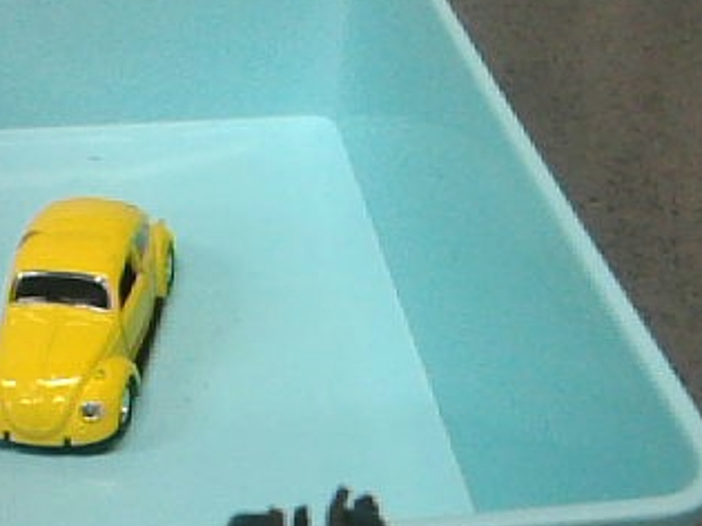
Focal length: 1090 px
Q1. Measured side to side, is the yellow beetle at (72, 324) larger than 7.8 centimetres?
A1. No

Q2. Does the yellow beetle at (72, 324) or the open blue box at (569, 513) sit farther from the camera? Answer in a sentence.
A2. Between the yellow beetle at (72, 324) and the open blue box at (569, 513), the greater distance from the camera belongs to the yellow beetle.

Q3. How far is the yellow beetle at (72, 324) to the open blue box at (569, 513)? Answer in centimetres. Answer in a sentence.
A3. The 3D distance between the yellow beetle at (72, 324) and the open blue box at (569, 513) comes to 18.0 centimetres.

